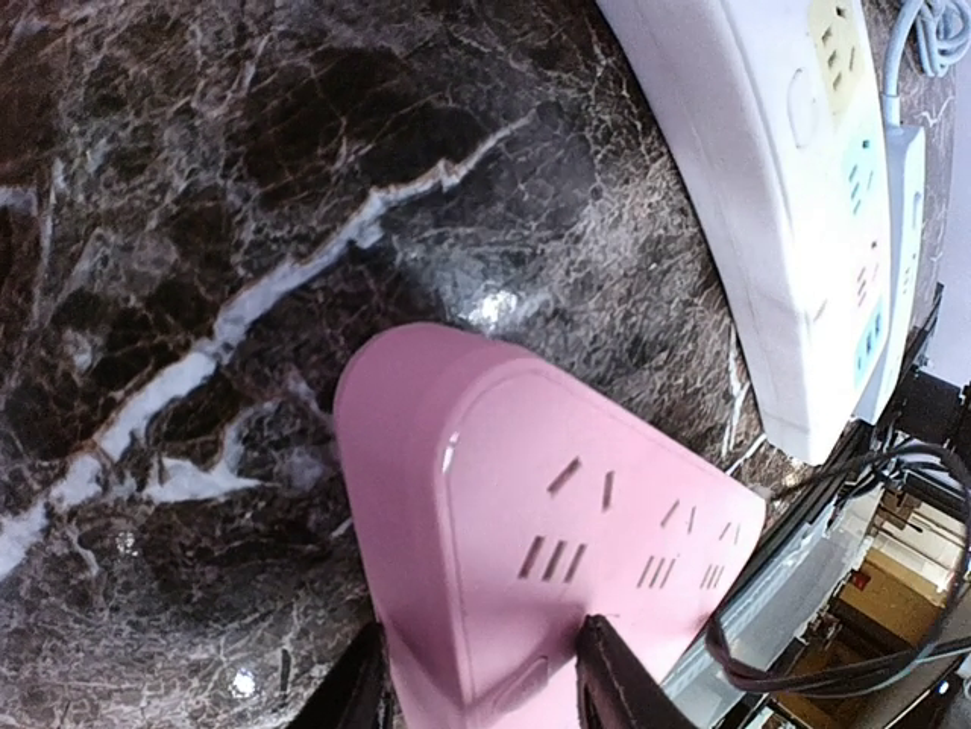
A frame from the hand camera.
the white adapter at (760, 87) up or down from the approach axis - Up.
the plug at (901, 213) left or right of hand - Right.
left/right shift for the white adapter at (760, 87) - 50 mm to the right.
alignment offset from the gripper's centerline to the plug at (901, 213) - 185 mm to the right, 80 mm up.
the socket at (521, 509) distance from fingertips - 40 mm.
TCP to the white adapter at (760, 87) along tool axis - 27 mm.
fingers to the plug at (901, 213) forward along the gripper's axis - 118 mm.
